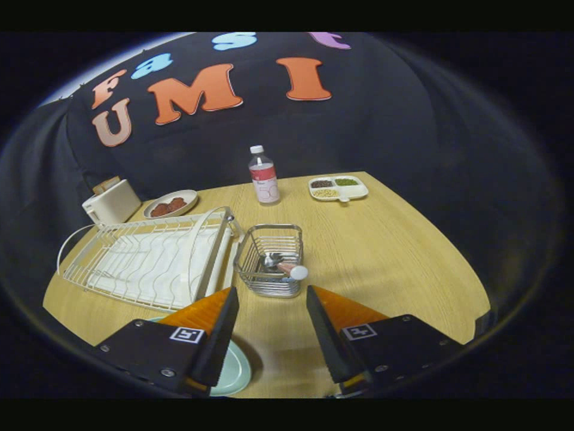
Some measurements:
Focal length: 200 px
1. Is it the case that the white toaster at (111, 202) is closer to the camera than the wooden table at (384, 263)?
No
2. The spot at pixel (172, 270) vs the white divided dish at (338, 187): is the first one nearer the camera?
Yes
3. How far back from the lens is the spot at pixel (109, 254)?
~35.7 centimetres
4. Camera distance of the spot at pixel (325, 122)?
~65.5 centimetres
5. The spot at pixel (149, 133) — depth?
~63.1 centimetres
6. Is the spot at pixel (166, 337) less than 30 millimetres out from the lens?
No
